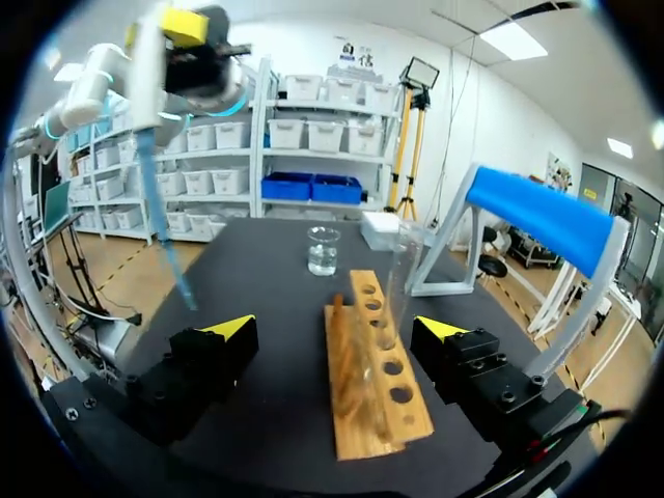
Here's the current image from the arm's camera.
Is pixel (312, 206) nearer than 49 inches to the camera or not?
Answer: no
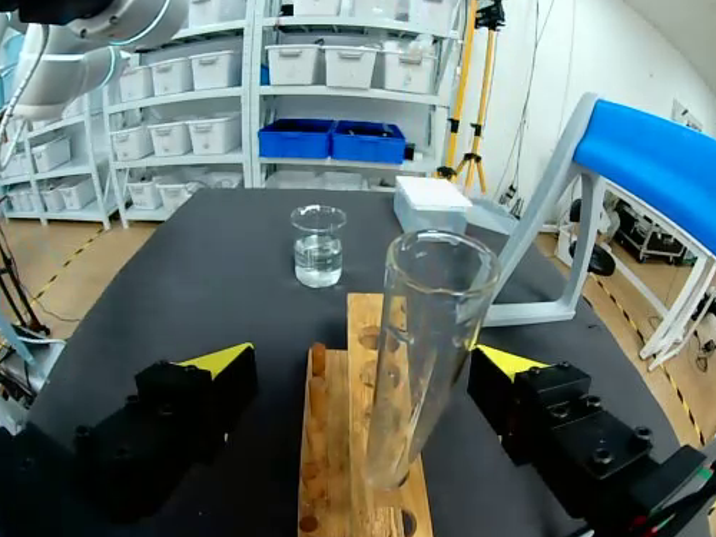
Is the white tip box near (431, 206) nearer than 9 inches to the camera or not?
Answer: no
